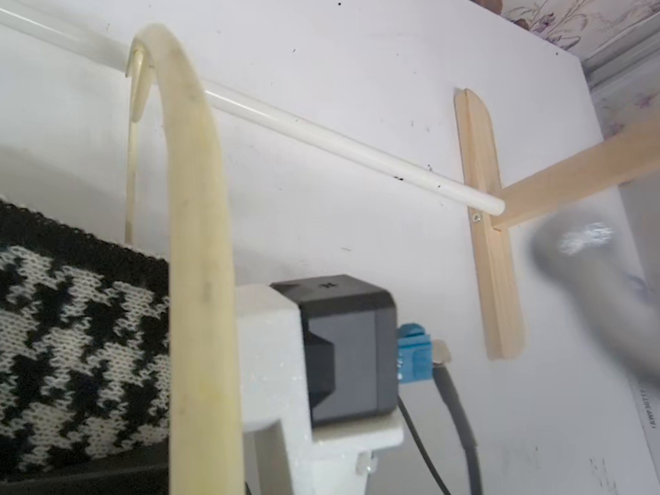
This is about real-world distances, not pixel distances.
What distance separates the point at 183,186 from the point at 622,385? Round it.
20 inches
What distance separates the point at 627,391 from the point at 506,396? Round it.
7 inches
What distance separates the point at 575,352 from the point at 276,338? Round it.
16 inches
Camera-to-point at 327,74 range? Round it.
15 inches
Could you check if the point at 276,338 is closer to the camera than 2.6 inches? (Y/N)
N
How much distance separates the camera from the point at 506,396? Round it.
15 inches
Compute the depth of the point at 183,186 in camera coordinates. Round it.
3 inches
